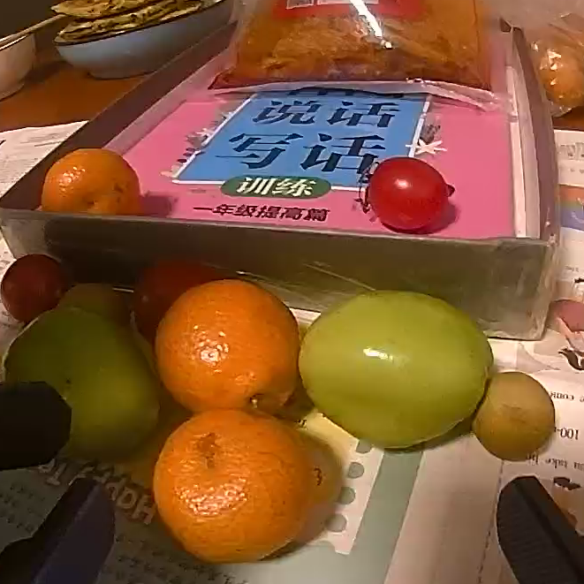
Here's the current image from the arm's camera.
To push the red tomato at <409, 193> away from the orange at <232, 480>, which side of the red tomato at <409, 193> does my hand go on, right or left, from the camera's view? left
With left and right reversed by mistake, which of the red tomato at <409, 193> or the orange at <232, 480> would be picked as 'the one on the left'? the red tomato
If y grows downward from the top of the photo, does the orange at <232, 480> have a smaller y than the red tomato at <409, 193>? no
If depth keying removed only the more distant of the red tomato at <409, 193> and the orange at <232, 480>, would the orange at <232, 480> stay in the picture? yes
